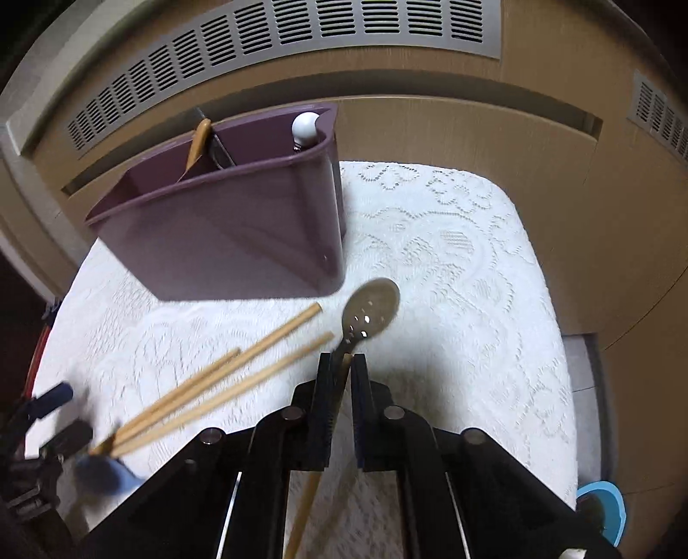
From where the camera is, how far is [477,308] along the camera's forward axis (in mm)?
162

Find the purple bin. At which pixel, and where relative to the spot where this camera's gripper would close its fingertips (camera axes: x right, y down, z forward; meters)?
(223, 240), offset (-0.067, -0.065, 0.005)

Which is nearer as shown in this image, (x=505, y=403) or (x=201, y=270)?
(x=505, y=403)

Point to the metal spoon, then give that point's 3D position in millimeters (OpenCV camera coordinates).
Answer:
(371, 311), at (19, 13, 170)

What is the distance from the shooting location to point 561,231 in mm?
280

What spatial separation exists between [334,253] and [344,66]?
18.2 cm

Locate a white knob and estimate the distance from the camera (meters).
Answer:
(306, 126), 0.133 meters

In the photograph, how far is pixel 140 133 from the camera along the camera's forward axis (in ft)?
0.720

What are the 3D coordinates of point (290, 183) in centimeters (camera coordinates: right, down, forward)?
(-2.2, -4.6, 10.5)

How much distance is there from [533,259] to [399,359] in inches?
5.82

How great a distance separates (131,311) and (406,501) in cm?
27.0

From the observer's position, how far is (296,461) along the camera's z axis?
64 millimetres

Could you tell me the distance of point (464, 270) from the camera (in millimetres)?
180

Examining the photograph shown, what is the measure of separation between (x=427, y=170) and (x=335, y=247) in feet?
0.540

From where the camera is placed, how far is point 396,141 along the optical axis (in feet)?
0.775

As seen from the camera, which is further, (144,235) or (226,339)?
(226,339)

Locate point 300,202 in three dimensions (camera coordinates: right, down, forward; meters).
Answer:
(-0.019, -0.040, 0.114)

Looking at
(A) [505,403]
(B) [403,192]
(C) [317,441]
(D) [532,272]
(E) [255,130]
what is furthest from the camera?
(B) [403,192]

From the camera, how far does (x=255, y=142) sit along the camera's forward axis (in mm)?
156

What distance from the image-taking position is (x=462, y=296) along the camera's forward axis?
0.554ft
